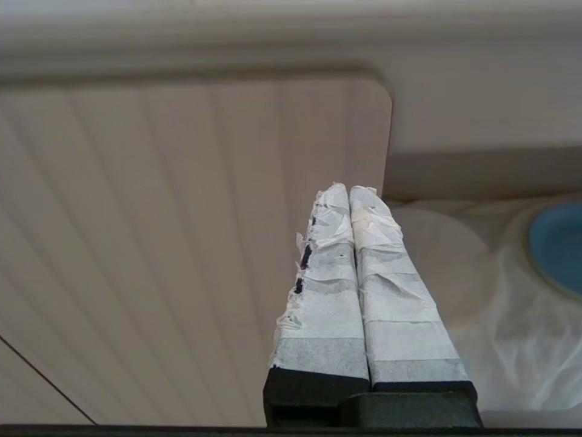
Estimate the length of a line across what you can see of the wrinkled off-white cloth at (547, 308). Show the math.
Physical span ≈ 35.9 cm
Edge pixels: (547, 198), (547, 409)
Span in the image = 409 - 198 = 211 px
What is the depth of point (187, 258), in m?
0.352
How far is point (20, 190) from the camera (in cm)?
29.6
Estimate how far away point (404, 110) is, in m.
0.278
